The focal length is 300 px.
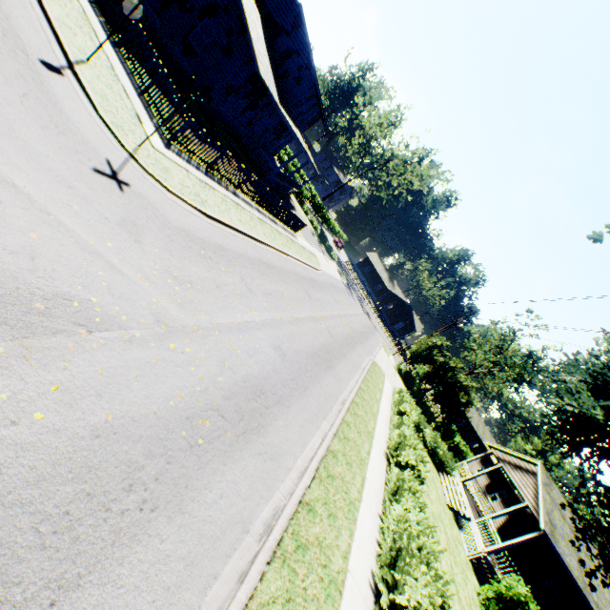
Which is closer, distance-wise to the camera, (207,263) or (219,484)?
(219,484)

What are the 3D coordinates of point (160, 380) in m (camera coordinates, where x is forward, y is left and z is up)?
(5.32, 2.52, -1.32)

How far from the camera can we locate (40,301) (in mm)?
4242

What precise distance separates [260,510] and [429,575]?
5222 millimetres

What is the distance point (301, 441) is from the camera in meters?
8.45

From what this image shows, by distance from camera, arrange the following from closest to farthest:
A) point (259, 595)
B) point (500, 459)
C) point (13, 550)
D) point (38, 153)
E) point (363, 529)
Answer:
1. point (13, 550)
2. point (259, 595)
3. point (38, 153)
4. point (363, 529)
5. point (500, 459)

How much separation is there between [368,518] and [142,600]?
7.54 meters

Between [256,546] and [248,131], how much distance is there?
97.8ft

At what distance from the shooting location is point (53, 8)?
920 centimetres

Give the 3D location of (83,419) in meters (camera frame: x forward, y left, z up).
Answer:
(3.92, 2.85, -1.48)

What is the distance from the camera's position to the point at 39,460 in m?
3.32

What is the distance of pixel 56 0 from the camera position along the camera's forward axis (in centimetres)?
966

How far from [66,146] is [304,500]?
929cm

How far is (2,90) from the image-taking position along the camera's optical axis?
225 inches

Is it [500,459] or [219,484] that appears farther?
[500,459]

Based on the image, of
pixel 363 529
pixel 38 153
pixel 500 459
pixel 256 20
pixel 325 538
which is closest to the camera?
pixel 38 153

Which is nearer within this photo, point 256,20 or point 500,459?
point 256,20

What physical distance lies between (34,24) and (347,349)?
18489 mm

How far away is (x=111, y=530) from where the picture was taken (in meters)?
3.56

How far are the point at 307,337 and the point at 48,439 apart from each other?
10752 millimetres

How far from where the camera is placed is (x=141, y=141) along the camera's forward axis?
9.53 metres

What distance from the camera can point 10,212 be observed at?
4551 millimetres

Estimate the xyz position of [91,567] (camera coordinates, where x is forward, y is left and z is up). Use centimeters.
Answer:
(323, 226, -278)
